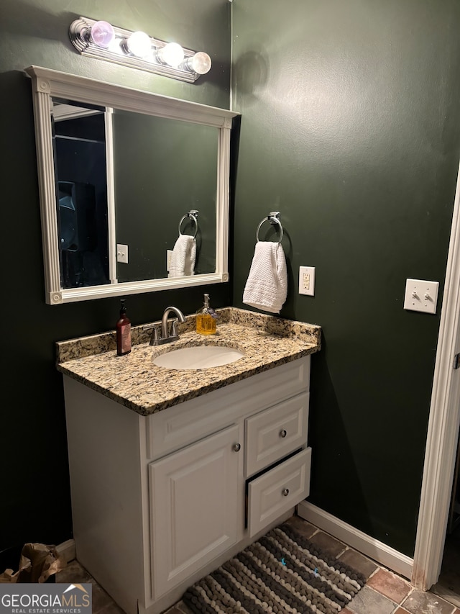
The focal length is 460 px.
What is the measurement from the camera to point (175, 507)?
1.52m

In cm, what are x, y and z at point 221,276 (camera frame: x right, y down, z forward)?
(-4, -15, 219)

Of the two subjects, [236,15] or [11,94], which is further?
[236,15]

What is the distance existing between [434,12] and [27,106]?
134 centimetres

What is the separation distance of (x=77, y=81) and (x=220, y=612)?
6.22 ft

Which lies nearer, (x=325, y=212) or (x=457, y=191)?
(x=457, y=191)

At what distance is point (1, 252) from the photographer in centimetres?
153

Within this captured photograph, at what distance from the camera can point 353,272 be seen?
180cm

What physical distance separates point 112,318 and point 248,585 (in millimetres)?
1136

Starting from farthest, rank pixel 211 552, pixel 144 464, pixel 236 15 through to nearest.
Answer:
pixel 236 15 → pixel 211 552 → pixel 144 464

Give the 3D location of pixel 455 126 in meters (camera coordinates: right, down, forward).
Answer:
(0.72, -0.58, 1.49)

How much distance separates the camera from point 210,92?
79.2 inches

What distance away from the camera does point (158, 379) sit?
60.3 inches

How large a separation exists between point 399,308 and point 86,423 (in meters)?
1.20

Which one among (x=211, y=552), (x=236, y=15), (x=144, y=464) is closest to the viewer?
(x=144, y=464)

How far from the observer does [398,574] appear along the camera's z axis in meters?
1.82

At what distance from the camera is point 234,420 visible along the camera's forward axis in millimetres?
1681

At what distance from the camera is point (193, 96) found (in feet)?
6.40

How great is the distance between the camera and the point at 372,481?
1.87 m

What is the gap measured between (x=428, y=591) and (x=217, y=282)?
150 centimetres

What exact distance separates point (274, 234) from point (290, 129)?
431mm

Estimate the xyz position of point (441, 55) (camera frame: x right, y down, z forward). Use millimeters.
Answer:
(677, -805, 1484)

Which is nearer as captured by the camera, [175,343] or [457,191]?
[457,191]
